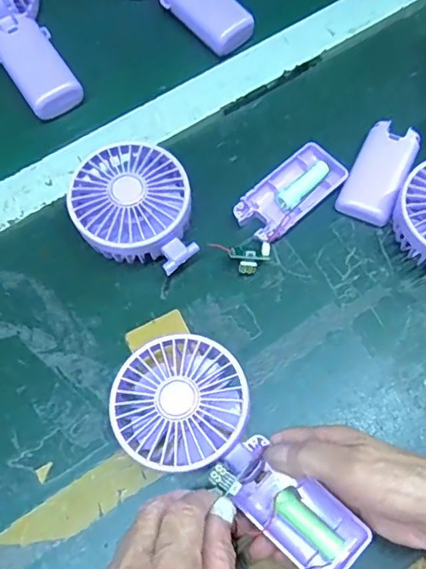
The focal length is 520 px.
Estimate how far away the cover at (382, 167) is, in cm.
41.6
